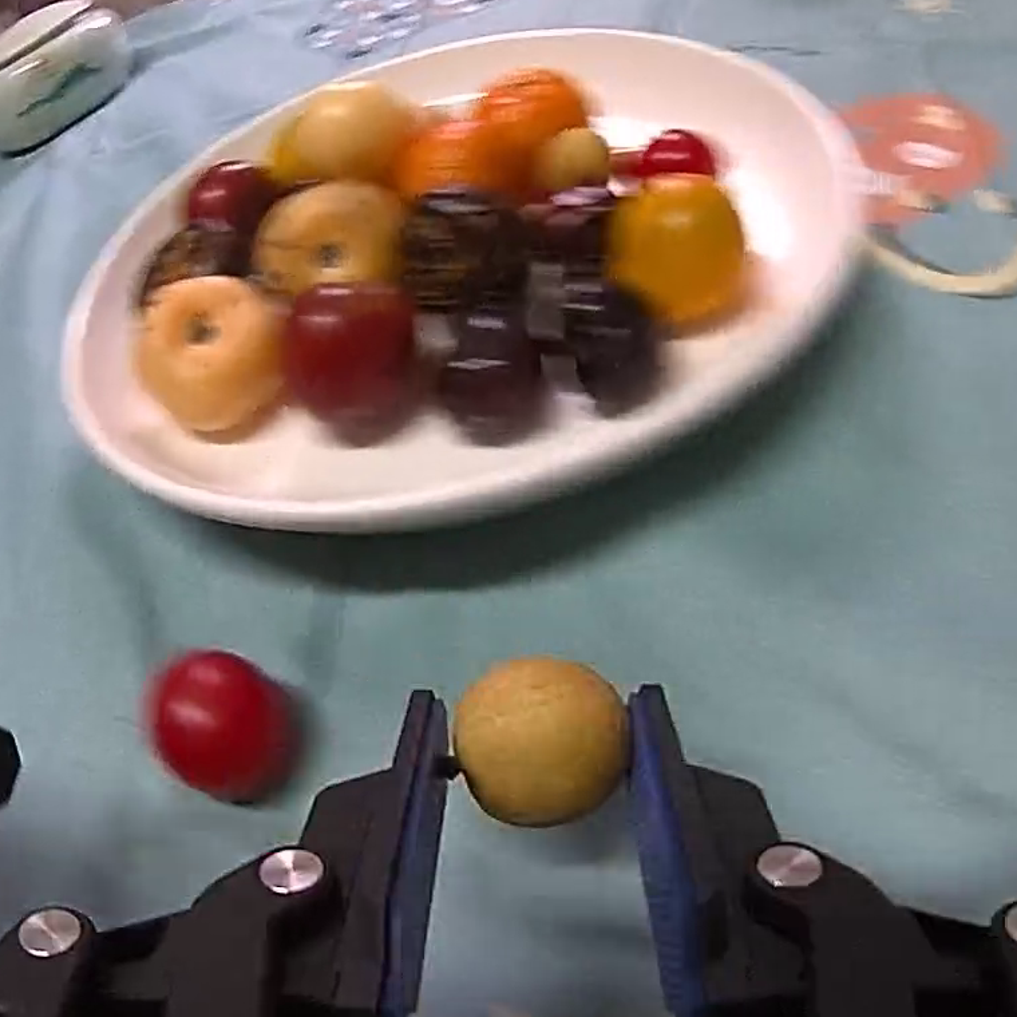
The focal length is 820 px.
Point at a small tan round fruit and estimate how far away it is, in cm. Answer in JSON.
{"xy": [541, 728], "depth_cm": 11.0}
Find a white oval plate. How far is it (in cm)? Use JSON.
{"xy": [794, 178], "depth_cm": 23.5}
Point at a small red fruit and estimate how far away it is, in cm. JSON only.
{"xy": [221, 721], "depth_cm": 15.3}
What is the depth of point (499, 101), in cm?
25.3
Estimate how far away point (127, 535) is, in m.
0.220
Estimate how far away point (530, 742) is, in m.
0.110
